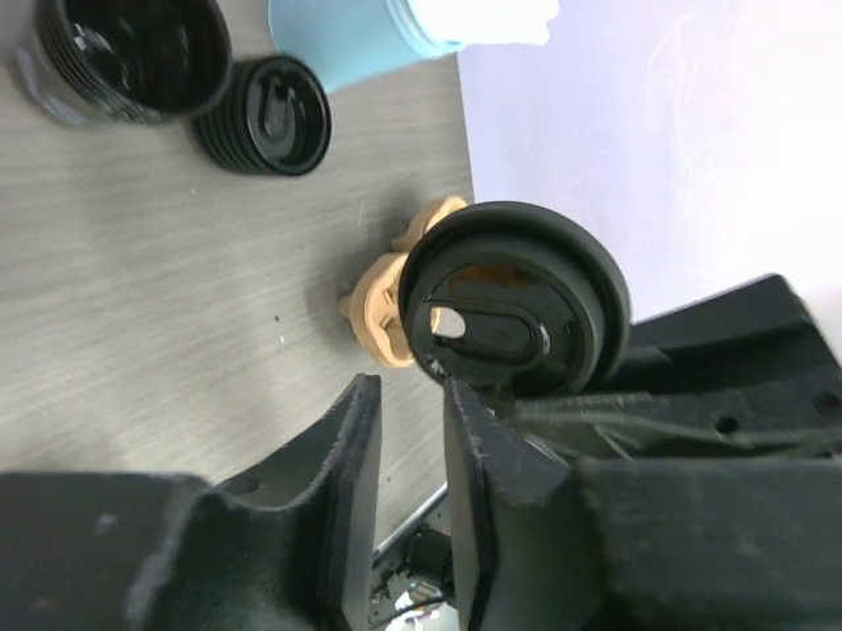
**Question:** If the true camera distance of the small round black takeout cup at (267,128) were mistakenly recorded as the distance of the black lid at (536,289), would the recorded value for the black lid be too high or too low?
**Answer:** too high

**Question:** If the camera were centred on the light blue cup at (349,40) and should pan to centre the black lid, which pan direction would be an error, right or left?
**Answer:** left

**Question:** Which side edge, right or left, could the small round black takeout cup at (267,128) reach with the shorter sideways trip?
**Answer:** left

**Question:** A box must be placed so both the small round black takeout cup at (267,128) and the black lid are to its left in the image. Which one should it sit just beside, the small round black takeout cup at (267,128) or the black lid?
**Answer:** the black lid

